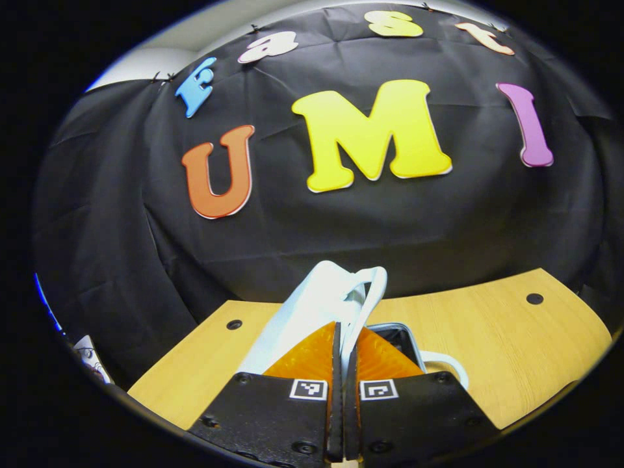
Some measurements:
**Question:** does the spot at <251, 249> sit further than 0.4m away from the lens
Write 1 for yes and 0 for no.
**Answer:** 1

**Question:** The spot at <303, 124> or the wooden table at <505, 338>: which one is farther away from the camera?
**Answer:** the spot at <303, 124>

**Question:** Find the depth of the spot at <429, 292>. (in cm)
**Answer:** 45.1cm

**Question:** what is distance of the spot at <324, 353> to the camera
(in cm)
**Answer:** 9.6cm

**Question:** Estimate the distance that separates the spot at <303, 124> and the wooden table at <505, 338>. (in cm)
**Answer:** 69.5cm

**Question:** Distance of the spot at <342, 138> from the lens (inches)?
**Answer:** 16.1in

